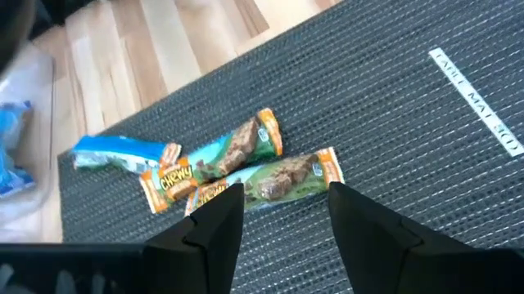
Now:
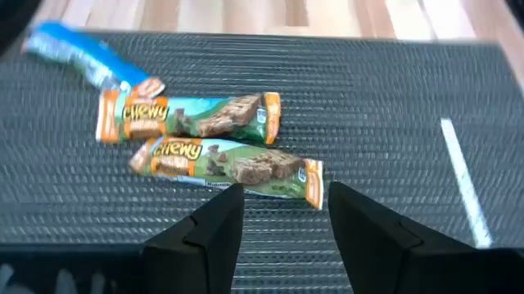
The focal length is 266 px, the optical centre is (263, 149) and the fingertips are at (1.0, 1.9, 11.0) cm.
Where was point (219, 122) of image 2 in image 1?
[233, 157]
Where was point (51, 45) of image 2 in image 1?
[90, 158]
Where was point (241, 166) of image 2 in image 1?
[265, 186]
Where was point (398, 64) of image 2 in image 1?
[366, 18]
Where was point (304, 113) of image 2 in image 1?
[300, 110]
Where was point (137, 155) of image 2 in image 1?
[187, 211]
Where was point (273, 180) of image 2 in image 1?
[295, 186]
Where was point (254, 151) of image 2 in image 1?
[270, 168]
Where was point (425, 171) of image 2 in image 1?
[431, 111]
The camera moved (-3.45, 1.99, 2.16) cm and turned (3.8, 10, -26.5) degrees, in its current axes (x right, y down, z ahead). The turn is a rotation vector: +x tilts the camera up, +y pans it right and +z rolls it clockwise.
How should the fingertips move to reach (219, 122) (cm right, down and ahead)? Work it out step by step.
Match in image 1: (233, 157)
Lens distortion: small
Corrected for the turn = (233, 157) rotated by (-3.8, -10, 26.5) degrees = (182, 149)
Parallax in x = 182 - 219 = -37 px
Pixels from centre = 182 - 263 = -81 px
Depth = (focal length * move right - pixels from centre * move ahead) / parallax = (266 * (-3.45) - (-81) * 2.16) / (-37) = (-917.7 - (-174.96)) / (-37) = -742.74 / (-37) = 20.1 cm
Right of the camera = (x - centre x) * depth / focal length = (219 - 263) * 20.1 / 266 = -3.3 cm
Down from the camera = (y - centre y) * depth / focal length = (122 - 149) * 20.1 / 266 = -2.0 cm
From the fingertips = (right, down, depth) - fingertips = (-3.3, -2.0, 20.1) - (1.0, 1.9, 11.0) = (-4.3, -3.9, 9.1) cm
Is that point where the fingertips would close? no
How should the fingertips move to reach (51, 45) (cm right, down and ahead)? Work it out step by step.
Match in image 1: (90, 158)
Lens distortion: small
Corrected for the turn = (90, 158) rotated by (-3.8, -10, 26.5) degrees = (30, 77)
Parallax in y = 77 - 45 = 32 px
Pixels from centre = 77 - 149 = -72 px
Depth = (focal length * move down - pixels from centre * move ahead) / parallax = (266 * 1.99 - (-72) * 2.16) / 32 = (529.34 - (-155.52)) / 32 = 684.86 / 32 = 21.4 cm
Right of the camera ≈ -17.4 cm
Down from the camera ≈ -8.5 cm
From the fingertips = (right, down, depth) - fingertips = (-17.4, -8.5, 21.4) - (1.0, 1.9, 11.0) = (-18.4, -10.4, 10.4) cm
Is that point where the fingertips would close? no
